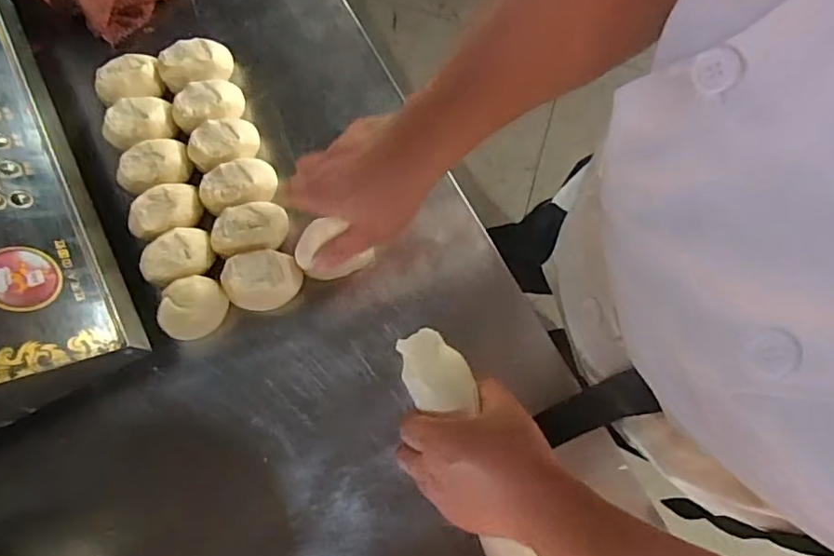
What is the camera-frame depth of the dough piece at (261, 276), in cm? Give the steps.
Edges: (220, 279), (303, 279)
True size parallel to the image plane ≈ 7.8 cm
Size in the image = 303 − 220 = 83 px
Focal length ≈ 560 px
Distance from the camera = focal length × true size ÷ size in the image = 560 × 7.8 ÷ 83 = 52.6 cm
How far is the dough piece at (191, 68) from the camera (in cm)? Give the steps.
Edges: (158, 71), (231, 53)
True size parallel to the image plane ≈ 7.8 cm
Size in the image = √((231 − 158)² + (71 − 53)²) = 75 px
Distance from the camera = focal length × true size ÷ size in the image = 560 × 7.8 ÷ 75 = 58.2 cm
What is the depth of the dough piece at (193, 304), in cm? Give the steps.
Edges: (157, 308), (229, 308)
True size parallel to the image plane ≈ 6.6 cm
Size in the image = 229 − 157 = 72 px
Distance from the camera = focal length × true size ÷ size in the image = 560 × 6.6 ÷ 72 = 51.3 cm
